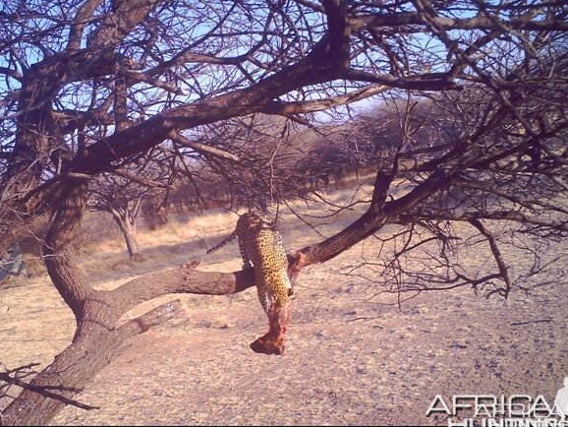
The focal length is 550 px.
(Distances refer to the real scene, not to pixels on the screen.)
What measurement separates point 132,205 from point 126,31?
11490 millimetres

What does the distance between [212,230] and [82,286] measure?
22.8 metres

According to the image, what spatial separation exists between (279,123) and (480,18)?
3.39 meters

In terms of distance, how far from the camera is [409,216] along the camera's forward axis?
4.42 metres

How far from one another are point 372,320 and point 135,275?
1171 cm

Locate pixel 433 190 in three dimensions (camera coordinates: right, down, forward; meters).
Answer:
(1.08, -0.17, 3.98)

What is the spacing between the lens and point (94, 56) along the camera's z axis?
4.12 m

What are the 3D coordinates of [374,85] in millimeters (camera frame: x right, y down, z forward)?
(744, -1050, 4508)

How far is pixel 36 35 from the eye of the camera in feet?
14.8

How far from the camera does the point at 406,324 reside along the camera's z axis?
10.8 m

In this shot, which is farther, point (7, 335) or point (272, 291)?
point (7, 335)

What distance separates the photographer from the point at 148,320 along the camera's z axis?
5.11m

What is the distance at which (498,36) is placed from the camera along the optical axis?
287cm

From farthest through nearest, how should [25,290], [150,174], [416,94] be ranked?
[25,290], [150,174], [416,94]

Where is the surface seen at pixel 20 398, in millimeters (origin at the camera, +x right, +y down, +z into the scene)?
(-1958, 1374, 4155)

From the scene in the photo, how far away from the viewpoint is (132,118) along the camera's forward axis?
5096 millimetres

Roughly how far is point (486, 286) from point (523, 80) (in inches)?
397

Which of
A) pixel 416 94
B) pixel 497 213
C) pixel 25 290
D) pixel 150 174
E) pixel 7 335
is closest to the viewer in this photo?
pixel 497 213

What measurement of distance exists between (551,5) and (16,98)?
12.5ft

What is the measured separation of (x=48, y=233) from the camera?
4845 mm

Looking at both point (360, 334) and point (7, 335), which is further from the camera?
point (7, 335)

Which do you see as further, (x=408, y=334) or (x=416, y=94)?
(x=408, y=334)

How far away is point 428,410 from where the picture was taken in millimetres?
6553
